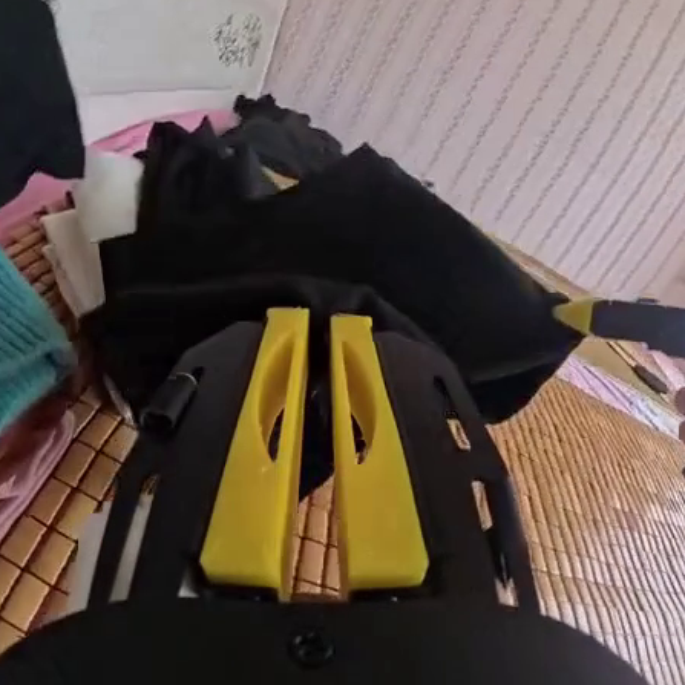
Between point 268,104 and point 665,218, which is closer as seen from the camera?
point 268,104

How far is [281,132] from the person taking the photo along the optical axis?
1219mm

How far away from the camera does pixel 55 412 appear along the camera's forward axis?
27.1cm

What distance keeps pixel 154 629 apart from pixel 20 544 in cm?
31.3

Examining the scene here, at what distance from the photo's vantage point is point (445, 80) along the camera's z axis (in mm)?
1548

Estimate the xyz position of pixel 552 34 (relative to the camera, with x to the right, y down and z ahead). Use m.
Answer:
(0.875, -1.229, 1.352)

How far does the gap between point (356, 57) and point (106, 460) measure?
1754 mm

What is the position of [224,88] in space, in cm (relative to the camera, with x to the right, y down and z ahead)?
(-39.3, -84.7, 125.1)

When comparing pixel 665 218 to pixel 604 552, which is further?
pixel 665 218

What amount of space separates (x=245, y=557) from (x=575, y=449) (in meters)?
0.82

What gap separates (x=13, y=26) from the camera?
0.404ft

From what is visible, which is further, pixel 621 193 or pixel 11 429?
pixel 621 193

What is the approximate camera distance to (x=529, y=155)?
1698mm

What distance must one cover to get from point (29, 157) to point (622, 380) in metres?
1.46

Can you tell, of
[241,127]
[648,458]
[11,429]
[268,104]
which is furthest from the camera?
[268,104]

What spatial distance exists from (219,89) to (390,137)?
2.637ft

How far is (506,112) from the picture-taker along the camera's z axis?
159.5cm

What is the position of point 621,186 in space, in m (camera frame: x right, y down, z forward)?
(1.323, -0.707, 1.699)

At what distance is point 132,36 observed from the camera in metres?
0.70

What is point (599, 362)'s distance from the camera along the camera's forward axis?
1208 mm

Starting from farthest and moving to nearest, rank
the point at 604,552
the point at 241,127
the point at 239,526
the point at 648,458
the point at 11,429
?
the point at 241,127, the point at 648,458, the point at 604,552, the point at 11,429, the point at 239,526

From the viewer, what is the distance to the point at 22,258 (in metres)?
0.45

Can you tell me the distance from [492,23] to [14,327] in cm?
189.0
